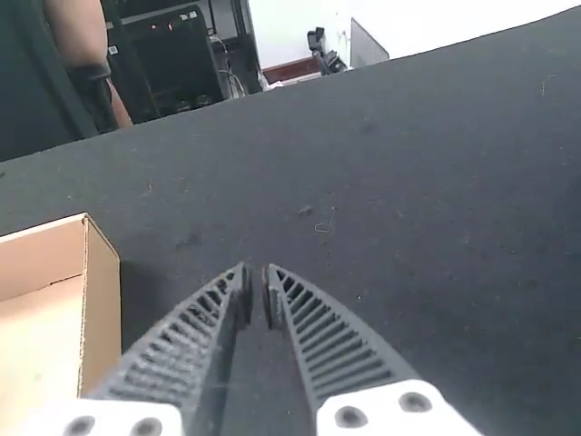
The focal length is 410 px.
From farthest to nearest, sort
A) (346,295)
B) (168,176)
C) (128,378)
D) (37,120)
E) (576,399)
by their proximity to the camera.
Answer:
(37,120) > (168,176) > (346,295) > (576,399) > (128,378)

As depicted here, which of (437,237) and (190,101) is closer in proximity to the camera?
(437,237)

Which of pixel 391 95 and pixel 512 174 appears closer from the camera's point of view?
pixel 512 174

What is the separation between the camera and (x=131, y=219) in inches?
12.87

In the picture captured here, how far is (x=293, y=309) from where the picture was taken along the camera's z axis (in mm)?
112

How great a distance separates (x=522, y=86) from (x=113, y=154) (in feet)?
1.208

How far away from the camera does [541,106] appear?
0.331 m

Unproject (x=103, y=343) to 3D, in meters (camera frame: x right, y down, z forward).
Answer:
(-0.099, 0.071, 0.225)

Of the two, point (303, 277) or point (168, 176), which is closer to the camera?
point (303, 277)

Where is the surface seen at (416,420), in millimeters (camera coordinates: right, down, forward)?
(24, 37, 75)

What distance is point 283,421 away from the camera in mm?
213

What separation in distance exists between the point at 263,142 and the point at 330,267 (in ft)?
0.474

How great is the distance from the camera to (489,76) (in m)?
0.369

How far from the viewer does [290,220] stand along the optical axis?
0.300 metres

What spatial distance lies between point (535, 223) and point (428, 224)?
6.5 centimetres

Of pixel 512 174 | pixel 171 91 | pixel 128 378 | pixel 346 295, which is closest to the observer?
pixel 128 378

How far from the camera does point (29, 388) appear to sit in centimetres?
24.3

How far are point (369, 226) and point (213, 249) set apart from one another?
0.110 metres

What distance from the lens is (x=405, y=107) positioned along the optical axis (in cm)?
36.1

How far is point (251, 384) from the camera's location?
228mm

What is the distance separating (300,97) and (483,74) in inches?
6.54

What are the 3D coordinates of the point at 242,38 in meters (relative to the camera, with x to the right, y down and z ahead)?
(-0.181, -0.737, 1.749)

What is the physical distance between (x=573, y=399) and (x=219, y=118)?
0.337 metres
